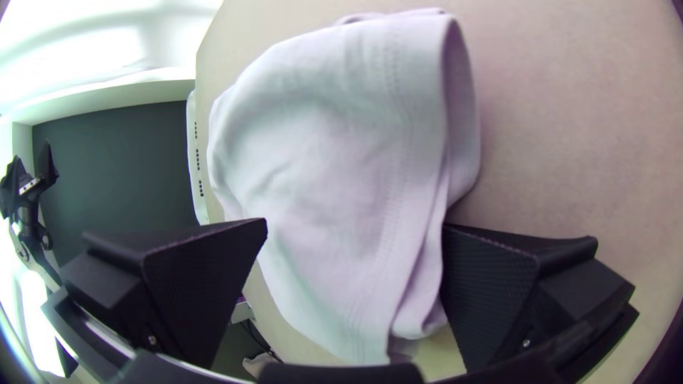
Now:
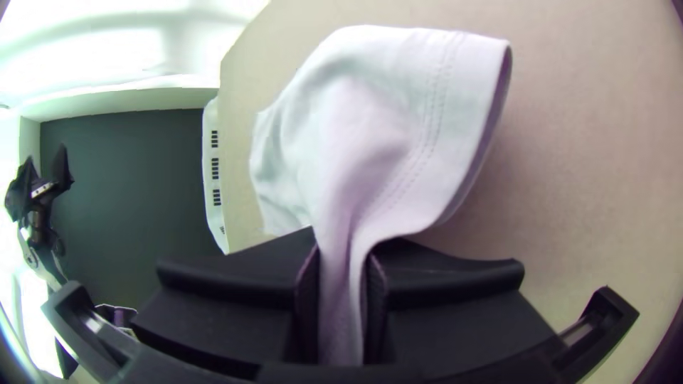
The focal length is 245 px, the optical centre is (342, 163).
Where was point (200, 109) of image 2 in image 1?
[183, 100]
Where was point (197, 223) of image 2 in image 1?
[186, 215]
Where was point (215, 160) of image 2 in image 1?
[197, 151]
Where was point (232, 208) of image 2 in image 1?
[209, 197]
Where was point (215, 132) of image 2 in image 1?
[195, 123]
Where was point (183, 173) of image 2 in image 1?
[171, 166]
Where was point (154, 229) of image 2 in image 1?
[144, 223]
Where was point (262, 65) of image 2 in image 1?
[224, 55]
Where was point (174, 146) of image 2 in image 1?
[161, 140]
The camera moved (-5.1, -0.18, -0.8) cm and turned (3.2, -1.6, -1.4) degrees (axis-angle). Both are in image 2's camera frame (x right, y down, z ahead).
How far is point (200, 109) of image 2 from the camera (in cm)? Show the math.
Same point in image 1: (183, 100)
Lens distortion: too large to triangulate
Depth by eye ≈ 140.1 cm
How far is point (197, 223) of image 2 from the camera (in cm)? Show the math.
Same point in image 1: (186, 215)
Lens distortion: too large to triangulate
Depth by eye ≈ 139.8 cm
